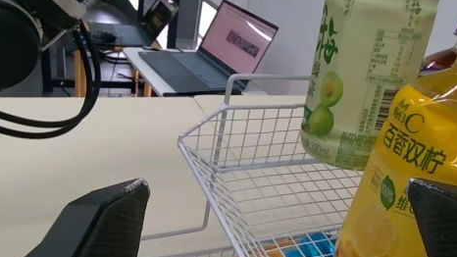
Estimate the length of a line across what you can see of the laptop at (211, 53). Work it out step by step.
Real size: about 33.3 cm
Endpoints: (167, 82), (264, 20)
Apparent size = sqrt((264 - 167)^2 + (82 - 20)^2) = 115 px
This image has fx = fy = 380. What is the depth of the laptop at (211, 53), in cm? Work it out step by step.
Depth = focal length * real size / apparent size = 380 * 33.3 / 115 = 110.0 cm
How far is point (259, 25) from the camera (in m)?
1.093
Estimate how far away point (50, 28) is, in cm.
26.9
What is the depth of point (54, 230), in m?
0.069
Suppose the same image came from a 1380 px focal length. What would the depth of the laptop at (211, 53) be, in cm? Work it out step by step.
Depth = focal length * real size / apparent size = 1380 * 33.3 / 115 = 399.6 cm
